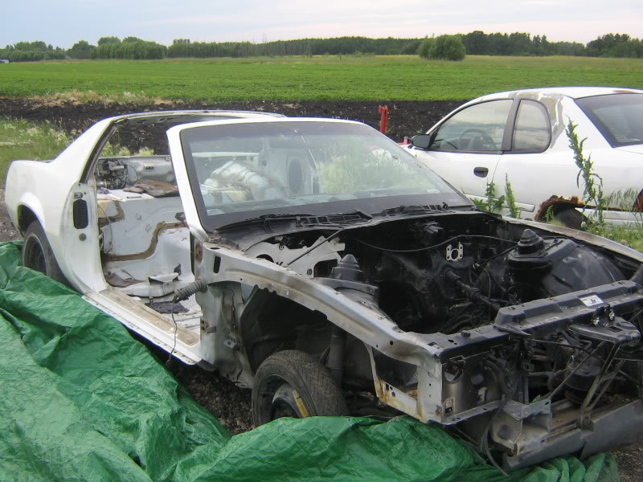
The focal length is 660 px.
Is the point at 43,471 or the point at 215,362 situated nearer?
the point at 43,471

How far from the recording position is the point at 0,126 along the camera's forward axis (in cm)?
1848

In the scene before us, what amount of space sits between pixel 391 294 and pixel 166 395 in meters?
1.30

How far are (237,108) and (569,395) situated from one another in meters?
24.2

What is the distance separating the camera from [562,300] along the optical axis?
2.70 meters

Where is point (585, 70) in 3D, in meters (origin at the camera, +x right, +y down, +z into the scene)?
(19.39, -12.54, 48.19)

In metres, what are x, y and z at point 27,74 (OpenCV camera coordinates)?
(-21.80, -12.38, 48.69)

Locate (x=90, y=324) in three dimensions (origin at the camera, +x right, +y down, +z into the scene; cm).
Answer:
(-142, 52, 403)

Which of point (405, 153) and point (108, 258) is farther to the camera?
point (108, 258)

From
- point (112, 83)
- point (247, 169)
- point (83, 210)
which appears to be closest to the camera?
point (247, 169)

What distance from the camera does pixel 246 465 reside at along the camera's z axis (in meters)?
2.52

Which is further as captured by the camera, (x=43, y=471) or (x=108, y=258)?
(x=108, y=258)

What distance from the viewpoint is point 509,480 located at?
2.65 metres

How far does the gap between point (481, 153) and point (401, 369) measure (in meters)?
4.62

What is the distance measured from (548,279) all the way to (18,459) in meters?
2.61

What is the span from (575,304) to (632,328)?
0.23 m

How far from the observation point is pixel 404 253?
11.6 feet

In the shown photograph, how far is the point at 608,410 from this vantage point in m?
2.81

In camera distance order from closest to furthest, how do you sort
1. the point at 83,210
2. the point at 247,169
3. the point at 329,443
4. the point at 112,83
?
the point at 329,443 → the point at 247,169 → the point at 83,210 → the point at 112,83

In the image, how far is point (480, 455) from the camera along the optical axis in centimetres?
264

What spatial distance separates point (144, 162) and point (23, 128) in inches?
523

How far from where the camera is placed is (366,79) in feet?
142

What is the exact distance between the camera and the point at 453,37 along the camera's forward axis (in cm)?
6981
